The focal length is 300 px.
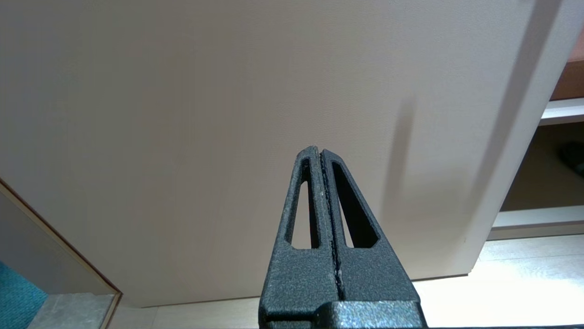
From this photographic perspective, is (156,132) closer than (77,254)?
Yes

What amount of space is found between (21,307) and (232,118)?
104.5 cm

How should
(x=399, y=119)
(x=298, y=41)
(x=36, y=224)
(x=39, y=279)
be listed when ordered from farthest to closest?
(x=39, y=279) → (x=36, y=224) → (x=399, y=119) → (x=298, y=41)

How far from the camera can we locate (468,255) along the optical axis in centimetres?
75.2

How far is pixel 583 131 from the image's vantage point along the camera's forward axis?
1.035 meters

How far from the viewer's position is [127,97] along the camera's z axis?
45.2 centimetres

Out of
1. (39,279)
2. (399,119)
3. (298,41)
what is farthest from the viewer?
(39,279)

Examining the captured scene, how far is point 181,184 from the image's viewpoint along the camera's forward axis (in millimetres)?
564

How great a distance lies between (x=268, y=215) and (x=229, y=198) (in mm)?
90

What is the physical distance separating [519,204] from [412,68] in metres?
0.705

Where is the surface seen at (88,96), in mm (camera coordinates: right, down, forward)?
(-304, -102, 449)

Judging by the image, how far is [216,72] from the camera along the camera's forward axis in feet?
1.417

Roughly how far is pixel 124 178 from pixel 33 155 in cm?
14.7

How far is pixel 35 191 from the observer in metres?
0.564

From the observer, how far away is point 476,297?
76.3 cm

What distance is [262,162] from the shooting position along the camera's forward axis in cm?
53.7

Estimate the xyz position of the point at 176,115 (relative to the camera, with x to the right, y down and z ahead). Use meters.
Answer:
(-0.182, -0.076, 0.473)

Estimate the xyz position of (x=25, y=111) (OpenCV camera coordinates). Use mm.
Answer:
(-410, -81, 462)

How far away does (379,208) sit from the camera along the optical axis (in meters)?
0.623

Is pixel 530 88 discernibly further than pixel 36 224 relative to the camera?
No

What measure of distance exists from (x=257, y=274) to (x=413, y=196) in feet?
1.396

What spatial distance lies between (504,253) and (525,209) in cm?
14.7

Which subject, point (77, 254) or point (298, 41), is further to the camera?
point (77, 254)
